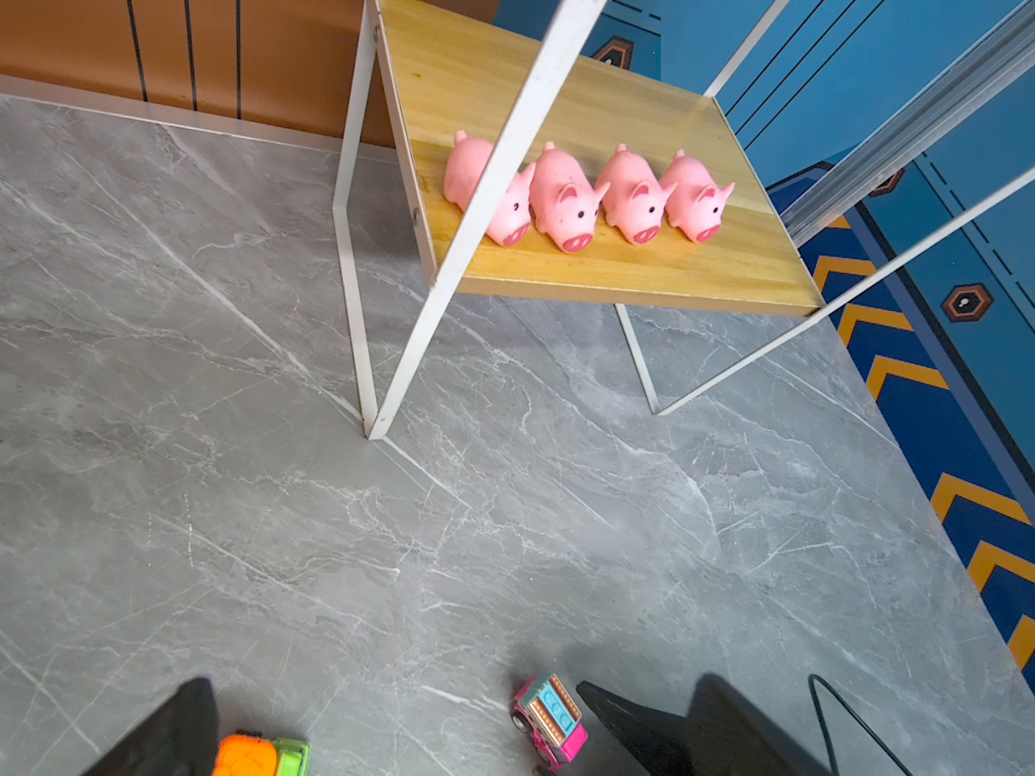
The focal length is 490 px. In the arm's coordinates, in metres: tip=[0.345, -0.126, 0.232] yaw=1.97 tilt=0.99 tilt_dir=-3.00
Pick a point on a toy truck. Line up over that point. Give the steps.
Toy truck: at (544, 714)
Spot straight below the gripper: (310, 702)
Offset right in the picture ≈ 0.131 m
Offset up in the picture ≈ -0.006 m
Picture right, in the arm's axes = (cos(yaw), sin(yaw)) = (cos(1.97), sin(1.97)) = (-0.389, 0.921)
Picture up, in the arm's axes = (-sin(yaw), cos(yaw)) = (-0.921, -0.389)
Move = offset right · picture right + offset up · picture up = 0.131 · (-0.389, 0.921) + (-0.006) · (-0.921, -0.389) = (-0.045, 0.123) m
Goal = tip + move = (0.345, -0.126) + (-0.045, 0.123) = (0.300, -0.003) m
Distance to move = √((-0.045)² + 0.123²) = 0.131 m
Lined up to begin with (within 0.02 m)? 0.131 ≥ 0.02, so no
